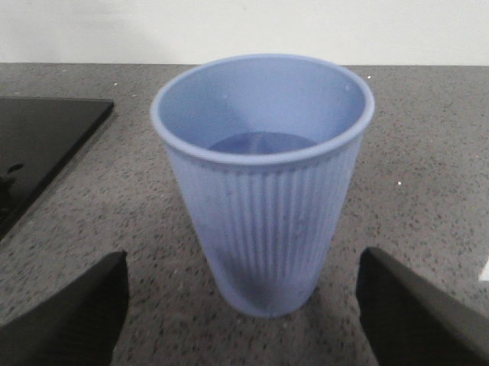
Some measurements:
Measure how far the pale blue ribbed cup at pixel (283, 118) is from the gripper's fingertips. Answer in inches. Round it. Just the number. -> 4
